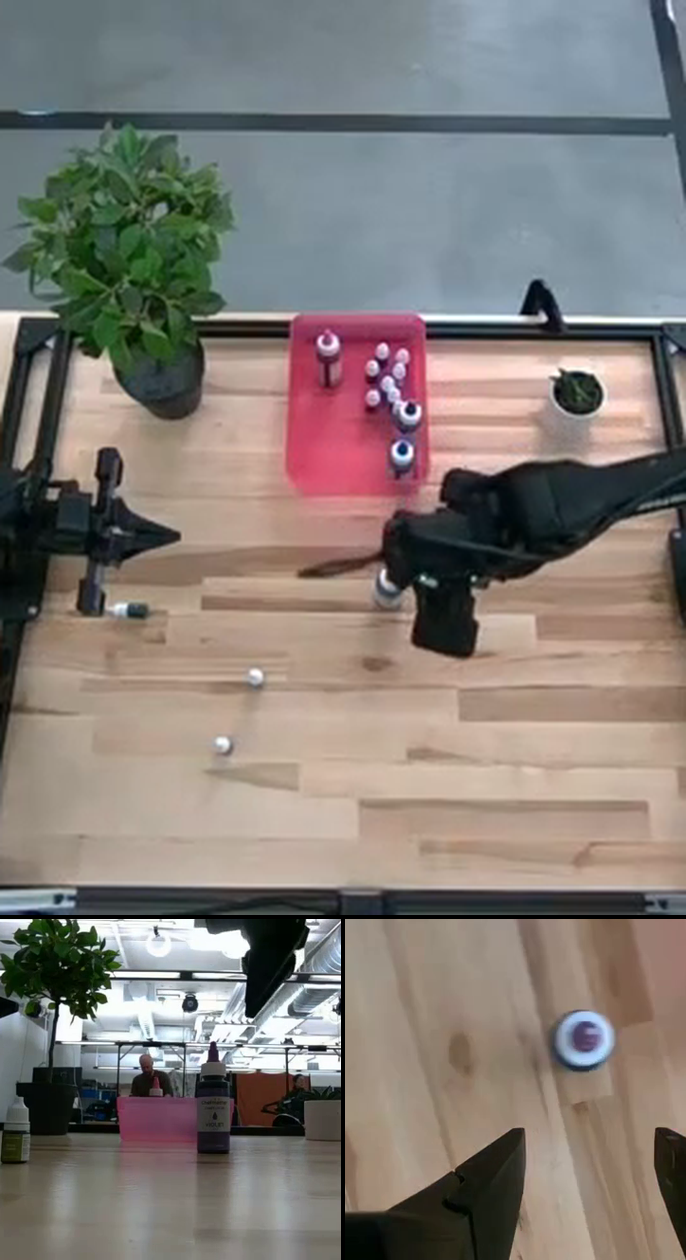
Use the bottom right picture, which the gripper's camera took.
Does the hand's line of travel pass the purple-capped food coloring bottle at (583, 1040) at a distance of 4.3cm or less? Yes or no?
Yes.

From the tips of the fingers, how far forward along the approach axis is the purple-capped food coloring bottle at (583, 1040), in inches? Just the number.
2.5

